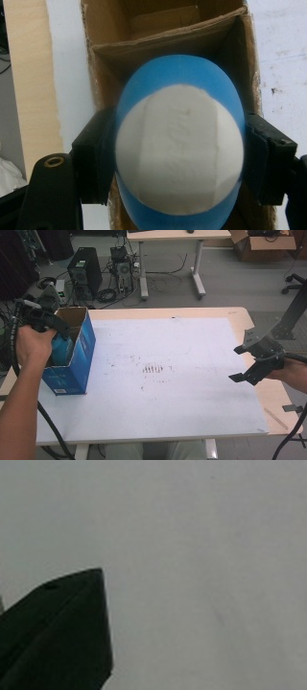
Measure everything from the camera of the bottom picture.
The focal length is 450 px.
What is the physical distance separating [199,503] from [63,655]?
0.216 metres

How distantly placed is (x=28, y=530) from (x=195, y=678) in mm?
137

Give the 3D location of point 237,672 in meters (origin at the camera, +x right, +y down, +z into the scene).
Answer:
(0.048, 0.055, 0.256)

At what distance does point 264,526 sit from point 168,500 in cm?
6.2

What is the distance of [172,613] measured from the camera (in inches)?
10.71

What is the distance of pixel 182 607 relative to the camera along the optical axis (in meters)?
0.272

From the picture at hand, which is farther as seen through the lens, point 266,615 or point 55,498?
point 55,498

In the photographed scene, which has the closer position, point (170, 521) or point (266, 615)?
point (266, 615)

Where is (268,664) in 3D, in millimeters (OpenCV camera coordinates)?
(65, 51, 254)

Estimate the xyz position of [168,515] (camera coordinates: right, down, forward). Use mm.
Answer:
(10, -37, 288)

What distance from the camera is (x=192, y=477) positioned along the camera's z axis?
292mm

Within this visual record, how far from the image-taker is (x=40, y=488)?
1.011 feet

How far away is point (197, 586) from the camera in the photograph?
273 millimetres

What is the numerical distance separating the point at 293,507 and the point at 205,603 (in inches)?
3.23

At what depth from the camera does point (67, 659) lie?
8.4 cm

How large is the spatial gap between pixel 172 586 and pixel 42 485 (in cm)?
10.6

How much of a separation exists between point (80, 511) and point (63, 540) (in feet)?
0.068

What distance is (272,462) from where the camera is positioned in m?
0.285

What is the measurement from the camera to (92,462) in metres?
0.306

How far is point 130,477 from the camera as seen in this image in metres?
0.299
